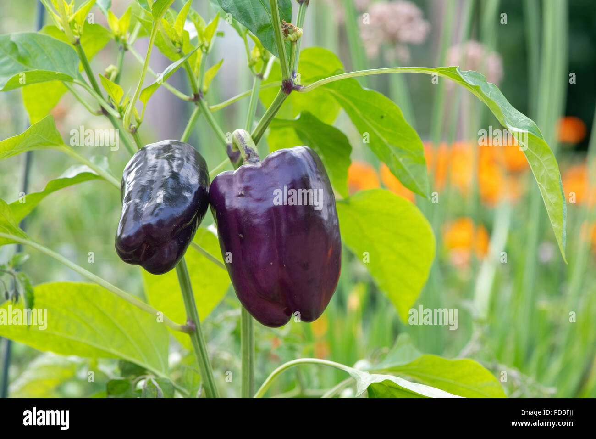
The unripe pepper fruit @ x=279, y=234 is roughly 8 centimeters across.
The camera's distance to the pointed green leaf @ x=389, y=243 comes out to 52 centimeters.
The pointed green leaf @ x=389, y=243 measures 5 centimeters across.
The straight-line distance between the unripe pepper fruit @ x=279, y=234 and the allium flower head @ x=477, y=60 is 54 centimeters.
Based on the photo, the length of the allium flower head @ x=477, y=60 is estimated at 6 centimeters.
